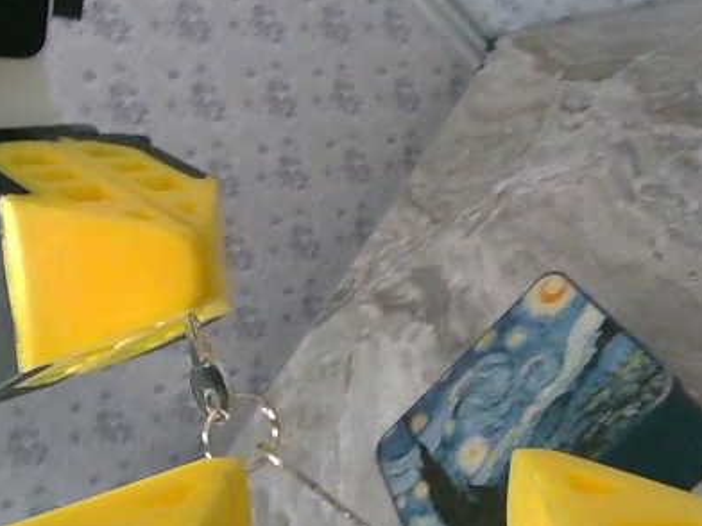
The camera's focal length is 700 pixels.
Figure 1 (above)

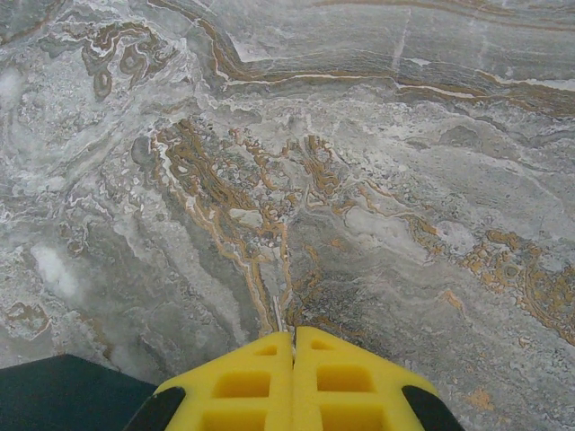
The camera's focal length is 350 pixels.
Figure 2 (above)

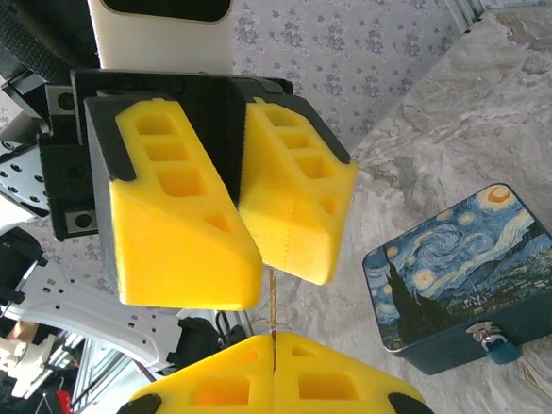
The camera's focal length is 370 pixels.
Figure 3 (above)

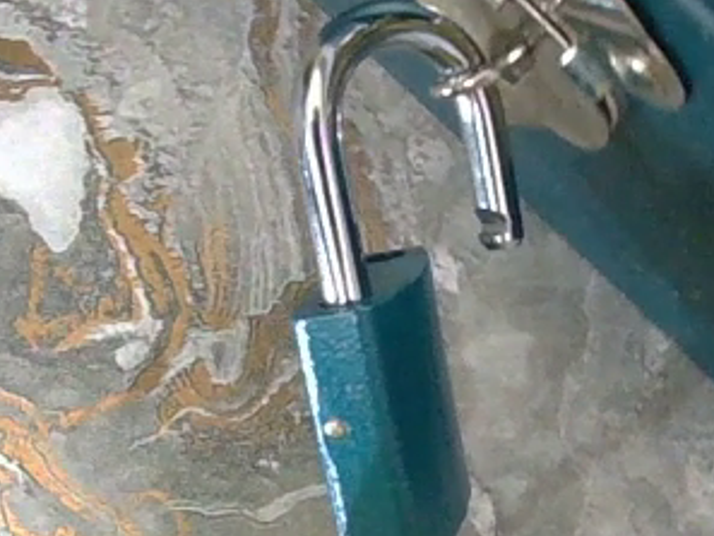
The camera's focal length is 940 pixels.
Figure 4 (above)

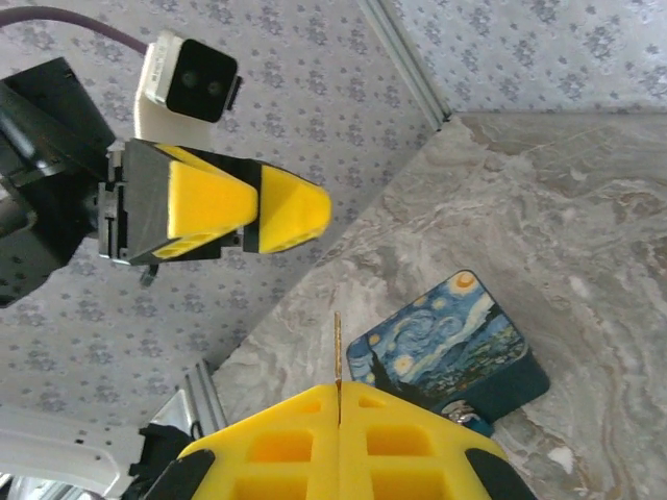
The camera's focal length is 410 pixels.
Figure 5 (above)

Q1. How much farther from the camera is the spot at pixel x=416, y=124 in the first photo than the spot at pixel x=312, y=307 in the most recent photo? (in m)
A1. 0.155

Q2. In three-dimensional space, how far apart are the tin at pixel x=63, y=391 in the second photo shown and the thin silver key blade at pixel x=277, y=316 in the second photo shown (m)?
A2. 0.088

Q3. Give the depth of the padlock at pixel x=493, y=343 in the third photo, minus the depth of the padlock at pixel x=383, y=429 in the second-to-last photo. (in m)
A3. 0.246

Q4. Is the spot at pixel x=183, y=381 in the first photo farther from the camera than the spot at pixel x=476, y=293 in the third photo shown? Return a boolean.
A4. True

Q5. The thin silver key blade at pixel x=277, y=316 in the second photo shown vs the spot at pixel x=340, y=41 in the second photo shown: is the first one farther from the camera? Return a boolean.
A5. False

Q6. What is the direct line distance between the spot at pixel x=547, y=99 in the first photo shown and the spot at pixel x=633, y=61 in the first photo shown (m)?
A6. 0.095

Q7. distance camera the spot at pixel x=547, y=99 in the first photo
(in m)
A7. 0.694

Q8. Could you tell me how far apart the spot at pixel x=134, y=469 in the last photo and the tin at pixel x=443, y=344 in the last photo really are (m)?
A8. 0.383

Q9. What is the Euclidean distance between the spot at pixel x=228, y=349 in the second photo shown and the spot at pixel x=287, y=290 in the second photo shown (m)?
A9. 0.036

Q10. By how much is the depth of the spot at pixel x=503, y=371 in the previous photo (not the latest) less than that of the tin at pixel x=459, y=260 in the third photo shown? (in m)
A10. 0.229

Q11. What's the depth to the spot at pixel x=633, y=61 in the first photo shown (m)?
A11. 0.624

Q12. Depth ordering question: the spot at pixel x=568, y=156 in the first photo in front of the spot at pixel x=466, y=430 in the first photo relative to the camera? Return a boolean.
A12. False

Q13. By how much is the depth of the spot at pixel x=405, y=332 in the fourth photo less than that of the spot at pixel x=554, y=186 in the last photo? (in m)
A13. 0.464

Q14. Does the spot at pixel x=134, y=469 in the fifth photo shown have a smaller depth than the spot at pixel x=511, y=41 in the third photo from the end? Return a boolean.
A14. True

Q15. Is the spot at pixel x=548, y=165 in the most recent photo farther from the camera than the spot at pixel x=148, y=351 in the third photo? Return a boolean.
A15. True

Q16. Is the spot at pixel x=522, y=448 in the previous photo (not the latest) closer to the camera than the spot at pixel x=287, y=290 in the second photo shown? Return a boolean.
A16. True

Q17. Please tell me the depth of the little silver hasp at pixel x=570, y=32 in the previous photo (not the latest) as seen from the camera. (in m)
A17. 0.073

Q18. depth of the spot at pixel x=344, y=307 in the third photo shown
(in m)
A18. 0.517

